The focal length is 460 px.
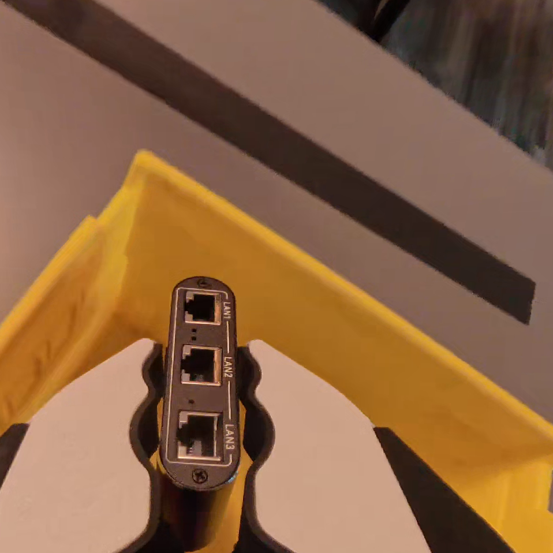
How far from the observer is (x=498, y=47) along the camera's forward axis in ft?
7.50

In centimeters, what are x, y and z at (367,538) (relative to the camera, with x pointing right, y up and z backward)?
(1.4, -4.1, -6.8)

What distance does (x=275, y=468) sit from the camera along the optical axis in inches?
3.13

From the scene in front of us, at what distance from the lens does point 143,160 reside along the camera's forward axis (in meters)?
0.17

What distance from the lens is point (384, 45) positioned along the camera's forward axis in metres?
1.90

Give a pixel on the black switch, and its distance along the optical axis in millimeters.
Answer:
[198,380], 121 millimeters

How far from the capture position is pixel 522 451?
20.8cm

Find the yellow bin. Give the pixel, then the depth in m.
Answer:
[309,290], 0.187 m

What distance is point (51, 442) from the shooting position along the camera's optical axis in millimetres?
78

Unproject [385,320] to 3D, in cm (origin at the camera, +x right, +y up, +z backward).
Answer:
(3.9, -2.0, -18.7)

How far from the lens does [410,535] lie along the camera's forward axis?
0.227ft

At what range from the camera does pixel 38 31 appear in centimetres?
30.5

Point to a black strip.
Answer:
(249, 134)
